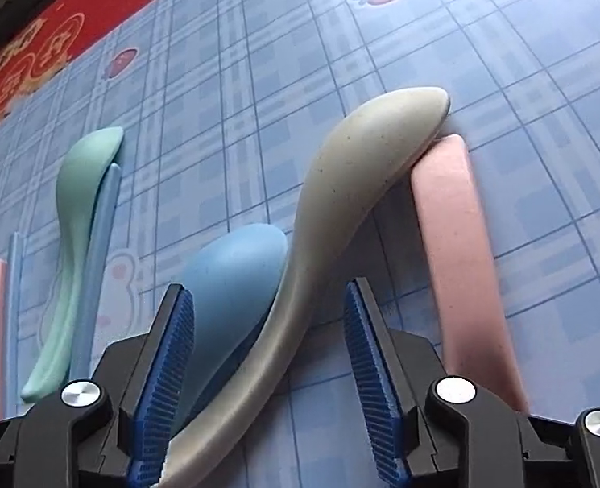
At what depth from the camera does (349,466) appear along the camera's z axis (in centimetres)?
11.5

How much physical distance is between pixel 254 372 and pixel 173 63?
0.183 meters

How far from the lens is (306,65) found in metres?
0.190

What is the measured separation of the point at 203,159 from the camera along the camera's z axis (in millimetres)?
195

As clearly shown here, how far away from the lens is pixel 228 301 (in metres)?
0.135

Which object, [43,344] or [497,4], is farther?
[43,344]

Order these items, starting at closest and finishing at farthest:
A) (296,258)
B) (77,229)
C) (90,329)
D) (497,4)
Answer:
(296,258)
(497,4)
(90,329)
(77,229)

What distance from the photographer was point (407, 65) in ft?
0.531

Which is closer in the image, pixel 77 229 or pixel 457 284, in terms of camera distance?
pixel 457 284

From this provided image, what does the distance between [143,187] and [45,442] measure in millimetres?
156

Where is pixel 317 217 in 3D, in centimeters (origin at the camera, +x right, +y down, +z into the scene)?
(0.5, -0.7, 13.0)

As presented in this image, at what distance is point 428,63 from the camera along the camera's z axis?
6.21 inches

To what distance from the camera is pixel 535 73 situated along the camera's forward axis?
134 millimetres

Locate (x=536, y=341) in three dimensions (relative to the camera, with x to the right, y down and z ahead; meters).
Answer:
(0.055, 0.024, 0.106)

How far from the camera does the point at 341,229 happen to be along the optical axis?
0.130m

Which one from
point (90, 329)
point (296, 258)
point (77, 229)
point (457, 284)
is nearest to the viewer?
point (457, 284)

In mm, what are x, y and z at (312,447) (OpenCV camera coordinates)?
(4, 53, 122)

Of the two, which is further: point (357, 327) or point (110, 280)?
point (110, 280)

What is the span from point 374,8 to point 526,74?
77mm

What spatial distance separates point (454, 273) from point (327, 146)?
0.052 meters

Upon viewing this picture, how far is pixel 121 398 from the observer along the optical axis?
7.9cm

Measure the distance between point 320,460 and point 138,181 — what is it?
146 mm

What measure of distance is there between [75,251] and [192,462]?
116 millimetres
